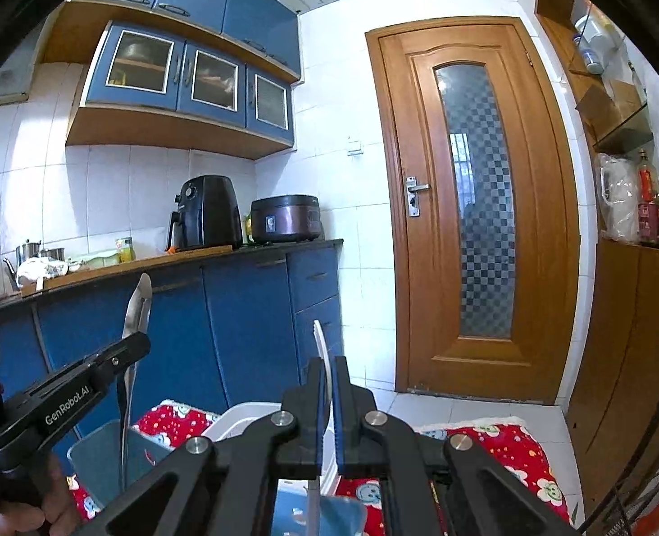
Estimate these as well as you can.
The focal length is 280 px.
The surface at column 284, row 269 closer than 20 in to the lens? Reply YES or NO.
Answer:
NO
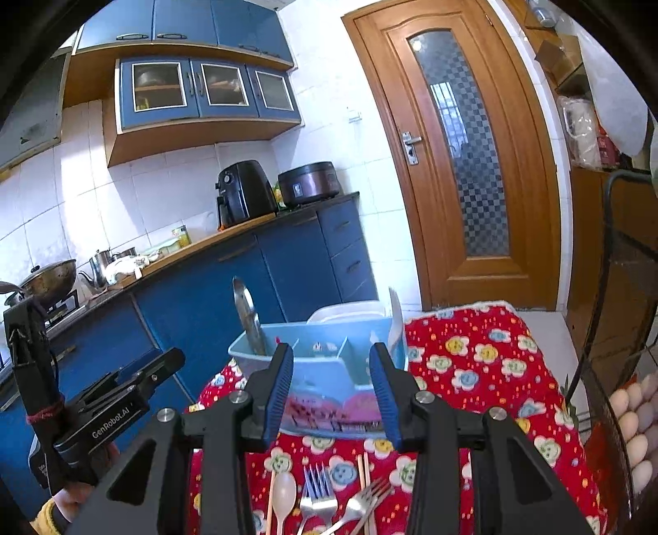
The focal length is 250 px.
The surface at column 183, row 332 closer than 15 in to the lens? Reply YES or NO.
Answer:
NO
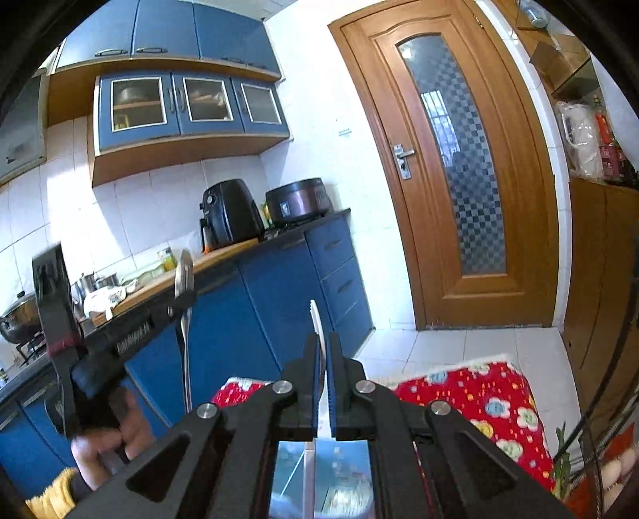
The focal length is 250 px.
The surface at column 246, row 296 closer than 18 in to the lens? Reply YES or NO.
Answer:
NO
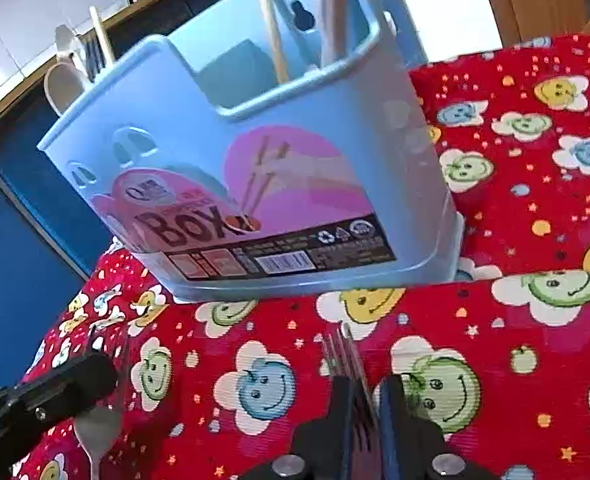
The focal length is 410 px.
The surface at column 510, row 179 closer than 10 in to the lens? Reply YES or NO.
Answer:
YES
